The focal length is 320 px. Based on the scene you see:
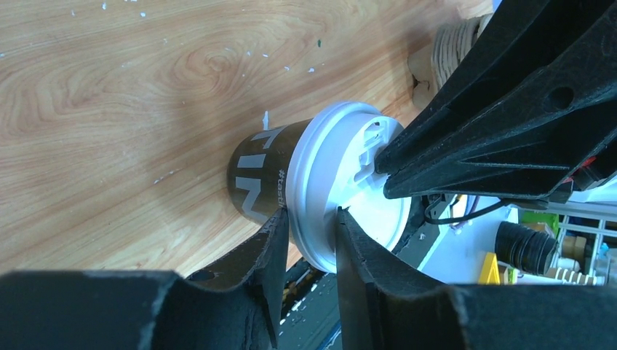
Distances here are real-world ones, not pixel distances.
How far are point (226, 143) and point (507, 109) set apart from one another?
163mm

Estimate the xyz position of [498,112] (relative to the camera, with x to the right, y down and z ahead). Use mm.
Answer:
(73, -26, 123)

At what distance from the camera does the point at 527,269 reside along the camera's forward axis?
0.631m

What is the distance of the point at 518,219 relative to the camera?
0.789 meters

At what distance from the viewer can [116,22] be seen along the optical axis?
0.162 m

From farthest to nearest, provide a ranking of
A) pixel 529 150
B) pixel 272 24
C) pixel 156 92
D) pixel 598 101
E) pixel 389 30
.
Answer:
pixel 389 30
pixel 272 24
pixel 156 92
pixel 529 150
pixel 598 101

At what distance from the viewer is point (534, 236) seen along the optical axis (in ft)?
2.085

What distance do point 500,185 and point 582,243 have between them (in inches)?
214.33

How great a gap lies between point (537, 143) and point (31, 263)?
0.241 m

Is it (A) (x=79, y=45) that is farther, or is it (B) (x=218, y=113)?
(B) (x=218, y=113)

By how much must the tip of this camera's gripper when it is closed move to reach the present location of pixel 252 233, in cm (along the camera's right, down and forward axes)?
(-4.5, 2.4, 8.5)

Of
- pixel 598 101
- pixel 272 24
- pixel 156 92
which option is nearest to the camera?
pixel 598 101

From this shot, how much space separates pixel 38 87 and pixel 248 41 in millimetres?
122

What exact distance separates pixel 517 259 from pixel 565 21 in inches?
25.62

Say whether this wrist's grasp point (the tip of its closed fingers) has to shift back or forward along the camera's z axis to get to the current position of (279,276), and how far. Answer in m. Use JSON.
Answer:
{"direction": "back", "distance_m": 0.047}

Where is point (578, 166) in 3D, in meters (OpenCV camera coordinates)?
(0.114, -0.005, 0.134)

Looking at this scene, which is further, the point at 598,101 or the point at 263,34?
the point at 263,34

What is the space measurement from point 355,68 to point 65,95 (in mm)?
229

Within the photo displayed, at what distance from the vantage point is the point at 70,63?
0.151 meters

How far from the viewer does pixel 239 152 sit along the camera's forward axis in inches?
8.22

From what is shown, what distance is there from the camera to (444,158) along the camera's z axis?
13.5 cm

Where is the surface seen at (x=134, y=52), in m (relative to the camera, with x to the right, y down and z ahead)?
(-0.097, -0.068, 0.170)

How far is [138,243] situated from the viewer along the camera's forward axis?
0.589 feet

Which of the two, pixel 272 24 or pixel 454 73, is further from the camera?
pixel 272 24

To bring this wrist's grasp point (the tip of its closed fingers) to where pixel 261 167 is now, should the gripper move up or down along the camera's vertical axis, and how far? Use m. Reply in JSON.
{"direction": "up", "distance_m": 0.024}

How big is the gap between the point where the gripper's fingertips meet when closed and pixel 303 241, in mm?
13

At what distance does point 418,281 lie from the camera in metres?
0.071
